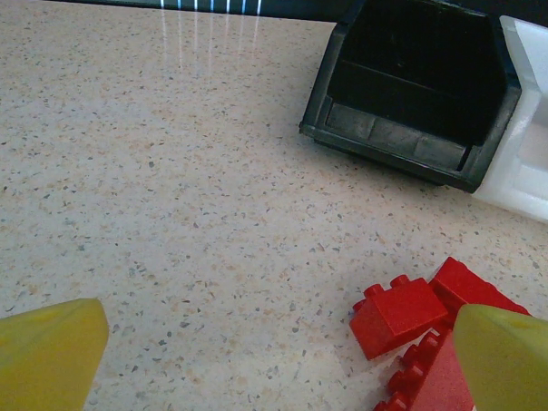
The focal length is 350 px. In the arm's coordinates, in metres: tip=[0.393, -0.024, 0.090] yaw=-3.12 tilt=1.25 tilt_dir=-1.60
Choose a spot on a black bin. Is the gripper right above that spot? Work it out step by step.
Black bin: pixel (410, 84)
Spot straight below the gripper: (248, 400)
Gap right in the picture: about 0.140 m
Gap up in the picture: about 0.280 m
Picture right, in the arm's axes = (cos(yaw), sin(yaw)) = (cos(-3.12), sin(-3.12)) = (-1.000, -0.022)
Picture up, in the arm's axes = (-sin(yaw), cos(yaw)) = (0.022, -1.000)
Move = gap right * picture right + gap up * picture up = 0.140 * (-1.000, -0.022) + 0.280 * (0.022, -1.000) = (-0.134, -0.283) m
Goal = tip + move = (0.393, -0.024) + (-0.134, -0.283) = (0.259, -0.307) m
Distance to move = sqrt((-0.134)^2 + (-0.283)^2) = 0.313 m
Lined up (within 0.02 m)? 0.313 >= 0.02, so no
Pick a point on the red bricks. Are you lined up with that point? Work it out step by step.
Red bricks: pixel (401, 312)
Spot straight below the gripper: (248, 400)
Gap right in the picture: about 0.062 m
Gap up in the picture: about 0.030 m
Picture right, in the arm's axes = (cos(yaw), sin(yaw)) = (cos(-3.12), sin(-3.12)) = (-1.000, -0.022)
Picture up, in the arm's axes = (-sin(yaw), cos(yaw)) = (0.022, -1.000)
Move = gap right * picture right + gap up * picture up = 0.062 * (-1.000, -0.022) + 0.030 * (0.022, -1.000) = (-0.061, -0.031) m
Goal = tip + move = (0.393, -0.024) + (-0.061, -0.031) = (0.332, -0.055) m
Distance to move = sqrt((-0.061)^2 + (-0.031)^2) = 0.068 m
Lined up (within 0.02 m)? 0.068 >= 0.02, so no
